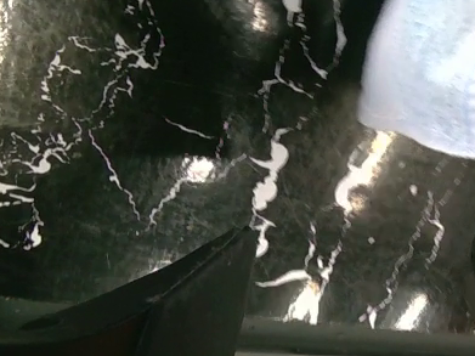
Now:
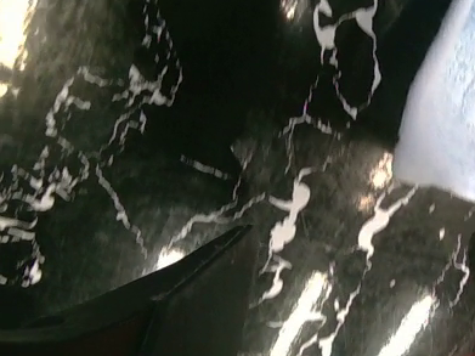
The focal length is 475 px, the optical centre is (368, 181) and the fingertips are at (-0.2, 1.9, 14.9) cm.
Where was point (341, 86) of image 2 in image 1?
[310, 49]
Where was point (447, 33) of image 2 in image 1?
out of view
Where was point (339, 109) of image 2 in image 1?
[309, 70]
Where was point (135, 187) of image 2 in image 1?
[125, 150]
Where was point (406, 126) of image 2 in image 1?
[368, 80]
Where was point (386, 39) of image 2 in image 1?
[348, 3]
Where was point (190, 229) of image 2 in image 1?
[178, 189]
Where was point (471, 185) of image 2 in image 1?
[434, 136]
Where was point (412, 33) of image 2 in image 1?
out of view
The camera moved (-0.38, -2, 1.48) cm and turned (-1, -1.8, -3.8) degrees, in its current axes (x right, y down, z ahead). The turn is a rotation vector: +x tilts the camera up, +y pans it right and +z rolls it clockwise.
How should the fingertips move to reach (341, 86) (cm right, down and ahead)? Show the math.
In image 1: (310, 49)
Lens distortion: small
Without the rotation = (310, 49) rotated by (1, 1.8, 3.8) degrees = (334, 37)
Parallax in y = 37 - 86 = -49 px
Pixels from centre = 37 - 181 = -144 px
Depth = (focal length * move down - pixels from centre * move ahead) / parallax = (475 * (-2) - (-144) * 1.48) / (-49) = (-950 - (-213.12)) / (-49) = -736.88 / (-49) = 15.0 cm
Right of the camera = (x - centre x) * depth / focal length = (341 - 368) * 15.0 / 475 = -0.9 cm
Down from the camera = (y - centre y) * depth / focal length = (86 - 181) * 15.0 / 475 = -3.0 cm
From the fingertips = (right, down, depth) - fingertips = (-0.9, -3.0, 15.0) - (-0.2, 1.9, 14.9) = (-0.7, -4.9, 0.1) cm
Is that point where the fingertips would close? no
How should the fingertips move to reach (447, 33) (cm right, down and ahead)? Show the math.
In image 1: out of view, so can't triangulate
Depth by eye: about 14.6 cm
Right of the camera = (x - centre x) * depth / focal length = (447 - 368) * 14.6 / 475 = 2.4 cm
Down from the camera = (y - centre y) * depth / focal length = (33 - 181) * 14.6 / 475 = -4.5 cm
From the fingertips = (right, down, depth) - fingertips = (2.4, -4.5, 14.6) - (-0.2, 1.9, 14.9) = (2.6, -6.4, -0.3) cm
Is that point where the fingertips would close? no
